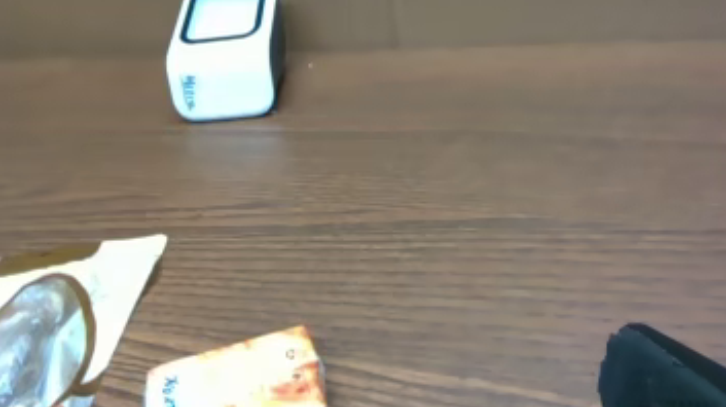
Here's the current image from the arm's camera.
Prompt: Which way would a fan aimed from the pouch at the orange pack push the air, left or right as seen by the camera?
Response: Right

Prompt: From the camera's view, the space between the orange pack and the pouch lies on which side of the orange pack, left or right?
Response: Left

